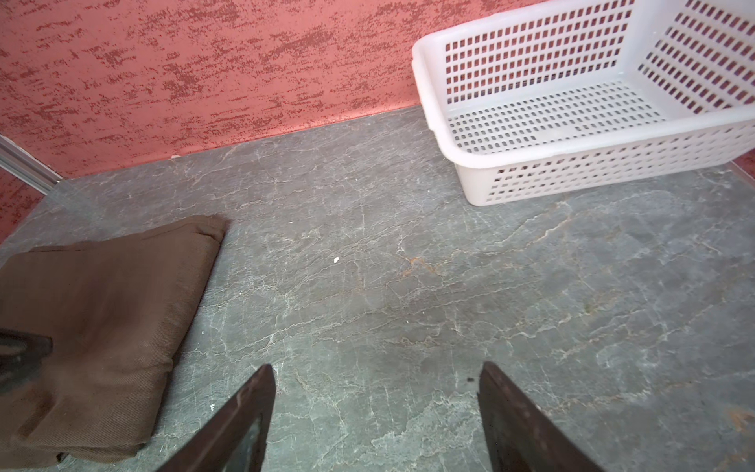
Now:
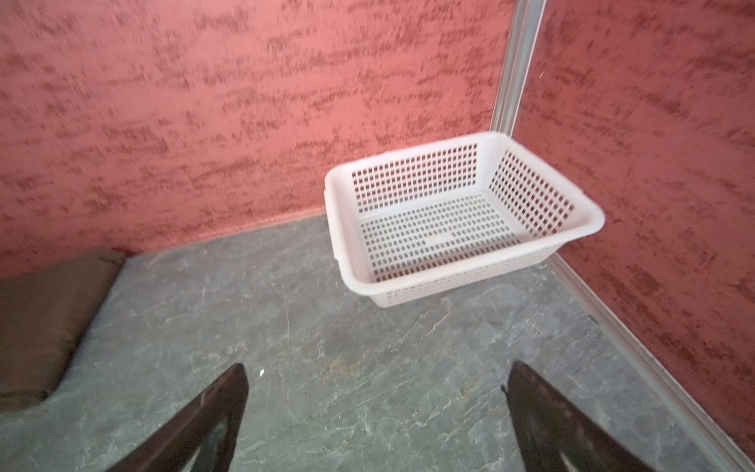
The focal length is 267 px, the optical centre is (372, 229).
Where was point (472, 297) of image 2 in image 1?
[603, 203]
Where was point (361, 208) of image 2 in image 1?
[450, 97]
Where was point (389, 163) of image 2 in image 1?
[497, 31]
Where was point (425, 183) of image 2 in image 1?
[541, 63]
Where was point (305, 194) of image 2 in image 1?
[381, 85]
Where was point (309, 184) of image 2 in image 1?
[387, 70]
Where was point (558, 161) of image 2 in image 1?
out of view
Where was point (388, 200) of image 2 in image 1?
[486, 88]
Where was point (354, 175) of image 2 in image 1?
[448, 48]
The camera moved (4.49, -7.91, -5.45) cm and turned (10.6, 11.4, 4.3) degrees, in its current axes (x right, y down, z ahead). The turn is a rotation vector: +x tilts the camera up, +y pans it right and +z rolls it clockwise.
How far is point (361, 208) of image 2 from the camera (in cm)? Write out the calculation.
In image 1: (450, 97)
Lens distortion: small, but non-square pixels can throw off triangulation
Depth by eye ≈ 51.7 cm
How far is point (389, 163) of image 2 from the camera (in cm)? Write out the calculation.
In image 1: (497, 31)
Lens distortion: small, but non-square pixels can throw off triangulation
Depth by eye ≈ 48.9 cm
